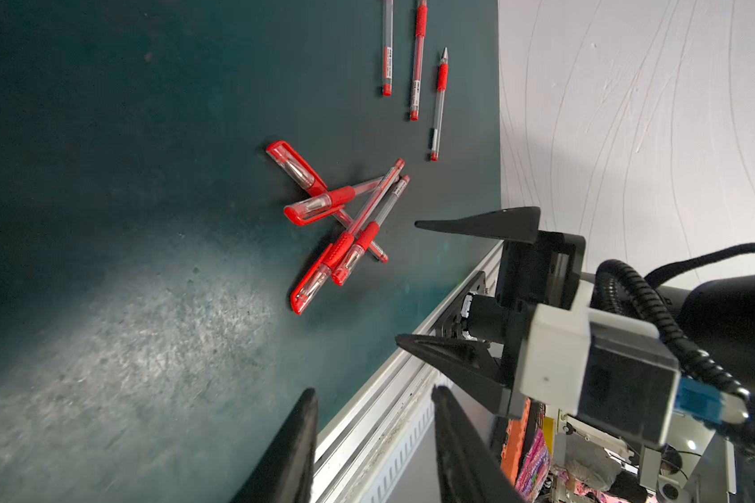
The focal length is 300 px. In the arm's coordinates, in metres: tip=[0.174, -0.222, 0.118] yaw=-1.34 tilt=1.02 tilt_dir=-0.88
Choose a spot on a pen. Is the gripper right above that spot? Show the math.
Pen: at (443, 61)
Going straight down, the gripper lands at: (202, 330)
Offset right in the picture ≈ 0.294 m
Offset up in the picture ≈ 0.233 m
Picture right, in the arm's axes = (cos(yaw), sin(yaw)) = (cos(-1.34), sin(-1.34)) = (0.229, -0.973)
Picture up, in the arm's axes = (-sin(yaw), cos(yaw)) = (0.973, 0.229)
Move = offset right × picture right + offset up × picture up = 0.294 × (0.229, -0.973) + 0.233 × (0.973, 0.229) = (0.294, -0.233) m
Goal = tip + move = (0.174, -0.222) + (0.294, -0.233) = (0.468, -0.455) m
Distance to move = √(0.294² + (-0.233)²) = 0.375 m
Lined up (within 0.02 m)? 0.375 ≥ 0.02, so no
